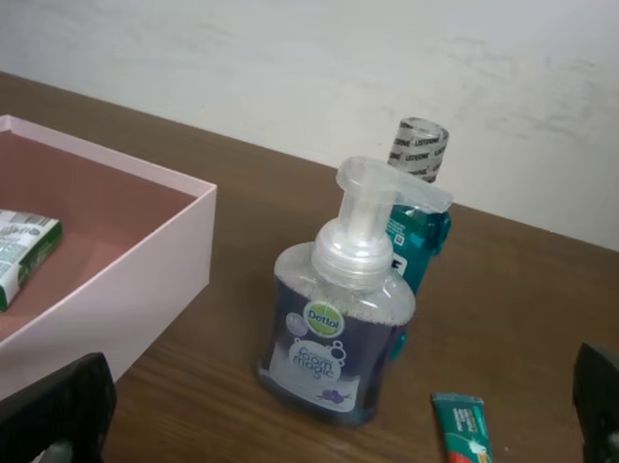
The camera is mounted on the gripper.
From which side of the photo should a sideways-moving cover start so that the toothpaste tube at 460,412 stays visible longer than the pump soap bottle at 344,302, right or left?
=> Left
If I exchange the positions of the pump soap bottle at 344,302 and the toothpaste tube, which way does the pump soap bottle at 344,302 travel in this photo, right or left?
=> Right
